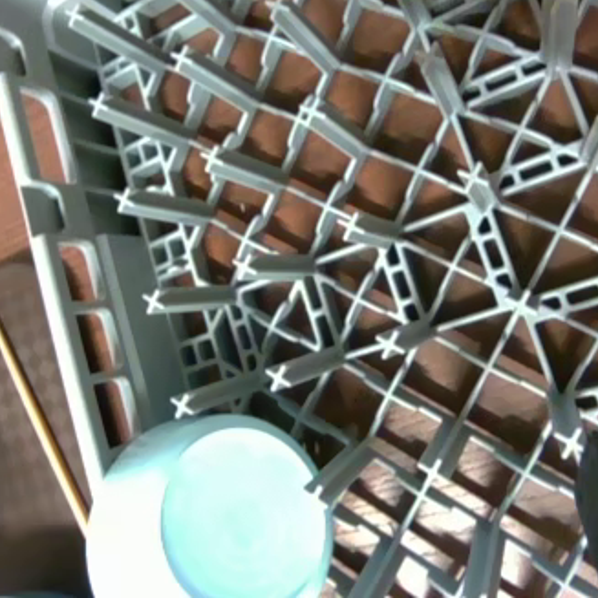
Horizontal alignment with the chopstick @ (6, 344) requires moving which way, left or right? left
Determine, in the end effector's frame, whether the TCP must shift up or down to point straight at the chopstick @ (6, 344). down
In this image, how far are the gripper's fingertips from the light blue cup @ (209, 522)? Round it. 18 centimeters
